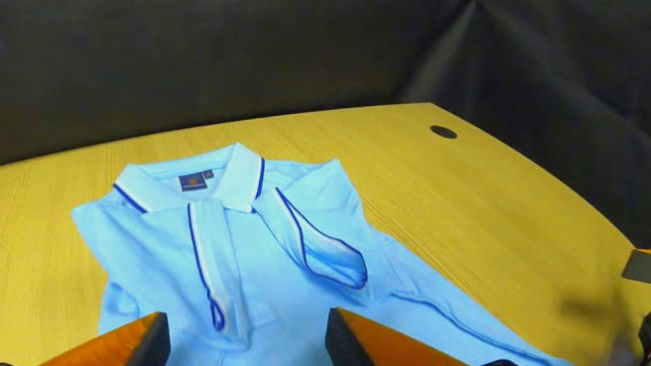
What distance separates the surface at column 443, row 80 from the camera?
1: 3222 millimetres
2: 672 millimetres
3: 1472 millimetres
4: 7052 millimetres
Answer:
2: 672 millimetres
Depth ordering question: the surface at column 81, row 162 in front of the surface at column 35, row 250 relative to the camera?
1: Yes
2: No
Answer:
2: No
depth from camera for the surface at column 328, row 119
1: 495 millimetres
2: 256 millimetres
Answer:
1: 495 millimetres
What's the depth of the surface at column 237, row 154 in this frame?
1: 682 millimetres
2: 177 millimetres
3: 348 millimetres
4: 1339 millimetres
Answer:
3: 348 millimetres
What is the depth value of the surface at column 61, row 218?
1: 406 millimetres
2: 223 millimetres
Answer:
2: 223 millimetres
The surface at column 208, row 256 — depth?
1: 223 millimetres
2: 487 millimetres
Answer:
1: 223 millimetres
